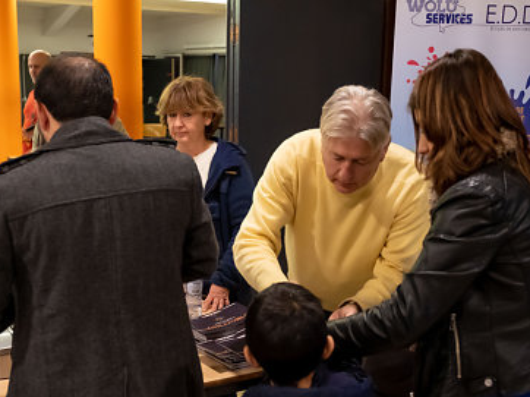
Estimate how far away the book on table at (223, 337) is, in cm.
218.4
